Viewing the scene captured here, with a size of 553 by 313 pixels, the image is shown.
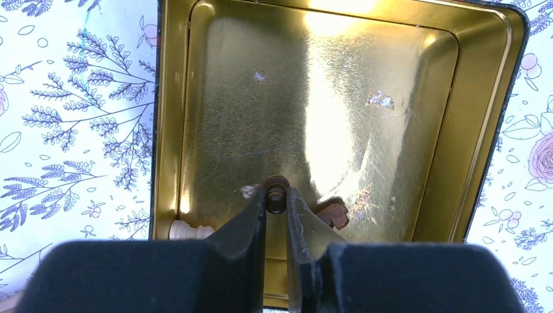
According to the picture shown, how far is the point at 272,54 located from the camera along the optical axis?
176 millimetres

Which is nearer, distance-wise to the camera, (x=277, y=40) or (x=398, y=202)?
(x=277, y=40)

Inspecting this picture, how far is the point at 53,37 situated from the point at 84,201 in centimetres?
10.9

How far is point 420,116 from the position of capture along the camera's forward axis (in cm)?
18.5

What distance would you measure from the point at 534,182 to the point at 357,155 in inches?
5.20

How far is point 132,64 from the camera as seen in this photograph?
180mm

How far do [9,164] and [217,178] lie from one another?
14.4cm

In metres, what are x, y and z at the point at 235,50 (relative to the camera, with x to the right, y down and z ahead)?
(-0.027, -0.068, 0.175)

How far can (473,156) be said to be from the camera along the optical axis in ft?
0.496

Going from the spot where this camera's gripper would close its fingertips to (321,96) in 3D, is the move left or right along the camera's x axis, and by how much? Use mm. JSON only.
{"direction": "right", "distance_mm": 28}

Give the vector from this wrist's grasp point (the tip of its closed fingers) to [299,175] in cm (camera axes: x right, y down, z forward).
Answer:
(1.5, -0.8, 4.3)

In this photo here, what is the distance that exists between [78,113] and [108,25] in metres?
0.060

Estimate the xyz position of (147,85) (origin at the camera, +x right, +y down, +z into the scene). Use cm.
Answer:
(-8.6, -4.8, 18.3)

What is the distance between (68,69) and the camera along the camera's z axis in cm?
17.9

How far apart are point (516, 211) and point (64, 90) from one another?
32.5cm

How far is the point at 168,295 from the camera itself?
0.030 meters

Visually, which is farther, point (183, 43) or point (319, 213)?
point (319, 213)

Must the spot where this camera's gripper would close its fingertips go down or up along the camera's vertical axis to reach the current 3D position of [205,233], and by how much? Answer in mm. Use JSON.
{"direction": "down", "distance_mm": 32}

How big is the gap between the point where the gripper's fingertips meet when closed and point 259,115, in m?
0.059

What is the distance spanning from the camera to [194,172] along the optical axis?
0.191 meters

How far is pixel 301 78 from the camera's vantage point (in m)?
0.179

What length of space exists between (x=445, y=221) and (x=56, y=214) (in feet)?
0.860

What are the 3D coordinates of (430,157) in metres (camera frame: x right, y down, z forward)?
(0.103, -0.002, 0.191)

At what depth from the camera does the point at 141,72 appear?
18.1cm
